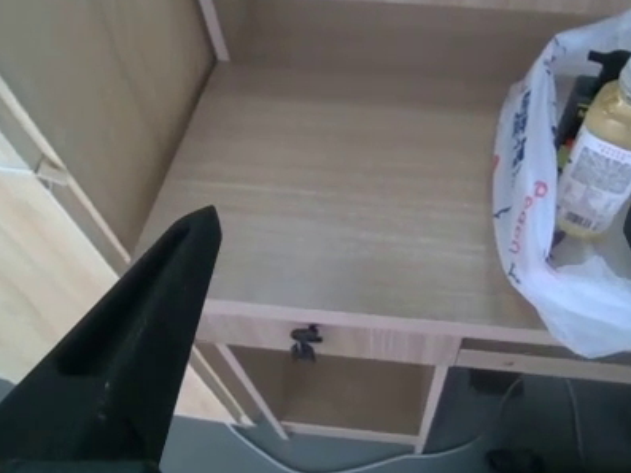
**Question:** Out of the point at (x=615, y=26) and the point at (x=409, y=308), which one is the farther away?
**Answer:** the point at (x=615, y=26)

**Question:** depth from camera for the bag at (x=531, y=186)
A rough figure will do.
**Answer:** roughly 41 cm

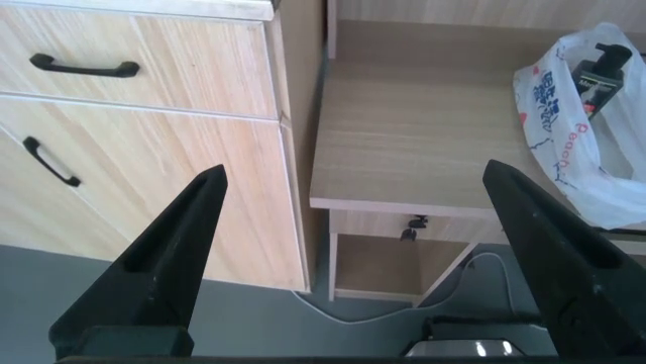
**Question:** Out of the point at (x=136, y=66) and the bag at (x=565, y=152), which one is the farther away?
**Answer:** the bag at (x=565, y=152)

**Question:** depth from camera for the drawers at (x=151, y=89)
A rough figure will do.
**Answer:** roughly 41 cm

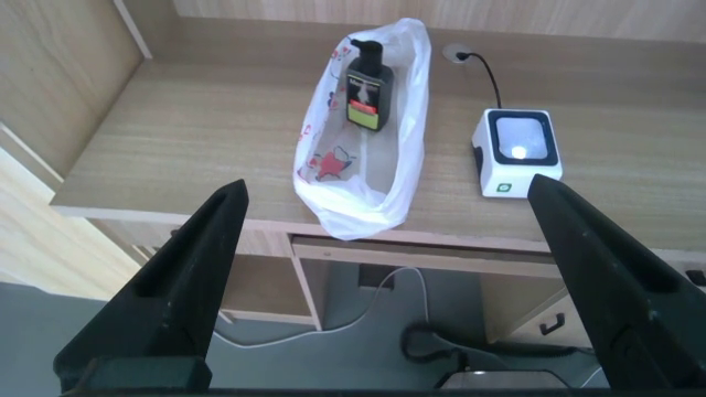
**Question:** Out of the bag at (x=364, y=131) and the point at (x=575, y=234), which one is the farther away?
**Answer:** the bag at (x=364, y=131)

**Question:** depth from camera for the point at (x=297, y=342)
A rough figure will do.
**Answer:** roughly 109 cm

